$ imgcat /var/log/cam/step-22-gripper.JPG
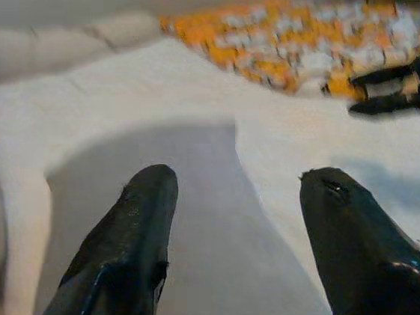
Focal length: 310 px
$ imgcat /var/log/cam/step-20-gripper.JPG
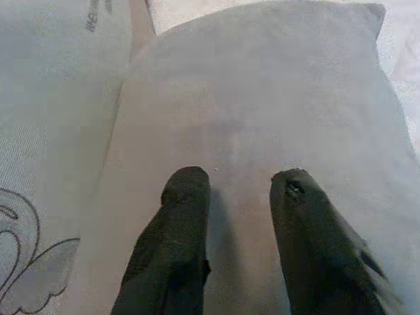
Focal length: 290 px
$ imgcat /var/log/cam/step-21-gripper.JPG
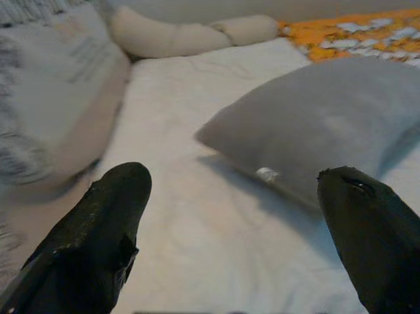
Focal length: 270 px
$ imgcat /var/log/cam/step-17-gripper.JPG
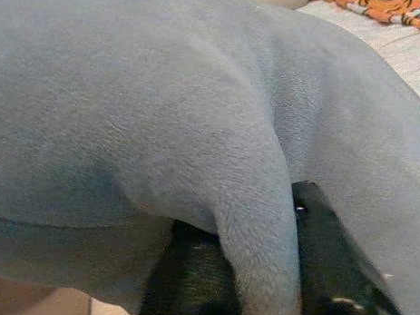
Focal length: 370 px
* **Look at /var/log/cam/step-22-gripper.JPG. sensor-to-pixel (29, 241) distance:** 421 mm
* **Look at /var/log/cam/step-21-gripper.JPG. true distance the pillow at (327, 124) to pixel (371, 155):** 58 mm
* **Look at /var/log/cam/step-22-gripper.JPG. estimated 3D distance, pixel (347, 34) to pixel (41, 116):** 994 mm
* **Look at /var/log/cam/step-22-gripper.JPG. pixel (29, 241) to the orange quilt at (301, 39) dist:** 975 mm
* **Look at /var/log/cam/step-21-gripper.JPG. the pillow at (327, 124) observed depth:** 310 mm
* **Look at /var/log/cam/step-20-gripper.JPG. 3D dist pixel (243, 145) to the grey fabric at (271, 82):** 49 mm
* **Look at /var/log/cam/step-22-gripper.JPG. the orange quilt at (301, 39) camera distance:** 1028 mm
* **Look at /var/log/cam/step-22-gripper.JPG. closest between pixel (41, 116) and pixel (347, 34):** Pixel (41, 116)
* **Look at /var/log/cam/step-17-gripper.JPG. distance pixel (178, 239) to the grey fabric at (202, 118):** 23 mm
